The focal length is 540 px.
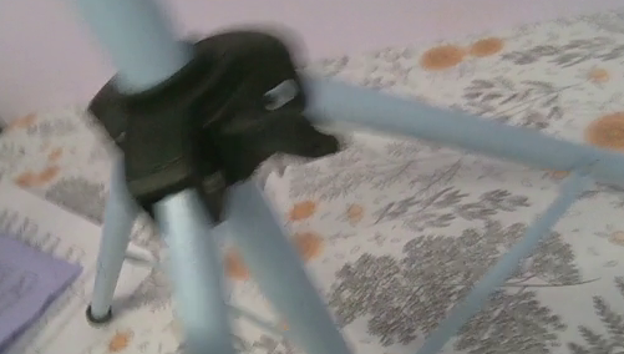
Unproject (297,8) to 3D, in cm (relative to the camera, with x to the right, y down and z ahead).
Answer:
(-1.6, -17.0, 55.1)

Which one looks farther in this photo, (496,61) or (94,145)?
(94,145)

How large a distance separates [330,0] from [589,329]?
37.7cm

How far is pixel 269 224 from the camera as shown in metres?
0.17

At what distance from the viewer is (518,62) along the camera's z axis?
1.574 ft

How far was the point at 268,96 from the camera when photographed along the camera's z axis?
135mm

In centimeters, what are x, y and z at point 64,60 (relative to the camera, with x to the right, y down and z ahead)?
(-31.5, -14.7, 66.4)

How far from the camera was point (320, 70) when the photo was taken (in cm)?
57.6

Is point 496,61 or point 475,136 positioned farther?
point 496,61

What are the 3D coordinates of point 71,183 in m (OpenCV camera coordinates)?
(-0.268, 0.008, 0.579)

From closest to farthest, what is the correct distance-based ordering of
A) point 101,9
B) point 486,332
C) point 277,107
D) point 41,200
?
point 101,9
point 277,107
point 486,332
point 41,200

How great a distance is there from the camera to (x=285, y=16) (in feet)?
1.84

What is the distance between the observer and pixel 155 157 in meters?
0.12

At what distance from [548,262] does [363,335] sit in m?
0.12

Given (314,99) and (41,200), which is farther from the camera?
(41,200)

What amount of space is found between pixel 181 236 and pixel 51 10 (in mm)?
600

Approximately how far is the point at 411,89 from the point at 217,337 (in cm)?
41.3

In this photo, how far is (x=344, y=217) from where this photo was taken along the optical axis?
0.41 metres

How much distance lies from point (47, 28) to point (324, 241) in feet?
1.51

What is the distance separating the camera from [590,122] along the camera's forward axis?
40.5cm

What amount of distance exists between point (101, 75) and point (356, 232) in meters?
0.44

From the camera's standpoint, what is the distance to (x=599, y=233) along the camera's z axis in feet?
1.11

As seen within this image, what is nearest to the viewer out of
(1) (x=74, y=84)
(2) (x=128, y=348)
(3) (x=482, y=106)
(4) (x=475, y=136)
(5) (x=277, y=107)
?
(5) (x=277, y=107)
